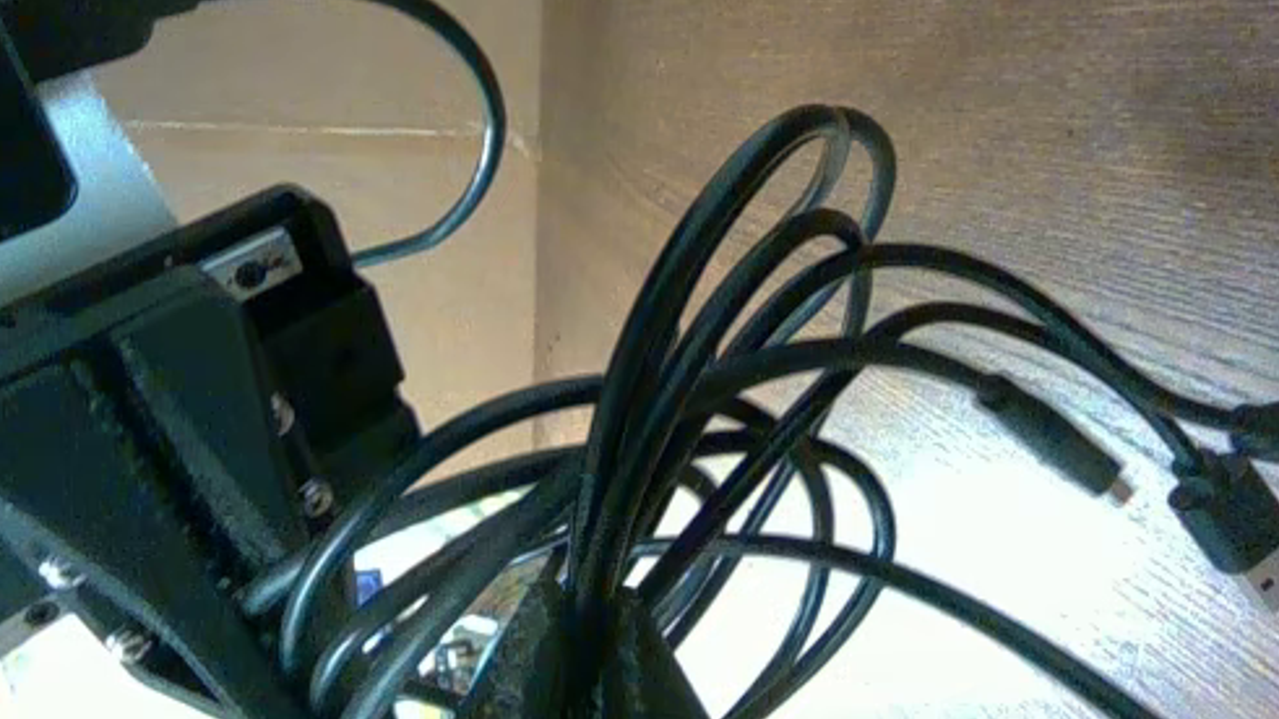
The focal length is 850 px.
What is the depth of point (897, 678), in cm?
29.1
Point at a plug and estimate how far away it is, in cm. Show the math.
Position in the image: (1222, 501)
Endpoints: (1207, 553), (1276, 503)
Apparent span = √((1276 - 1207)² + (553 - 503)²) = 85 px
True span ≈ 1.5 cm
Depth = focal length · true span / apparent span = 850 · 1.5 / 85 = 15.0 cm
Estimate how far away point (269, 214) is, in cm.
16.4
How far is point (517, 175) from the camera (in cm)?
87.3
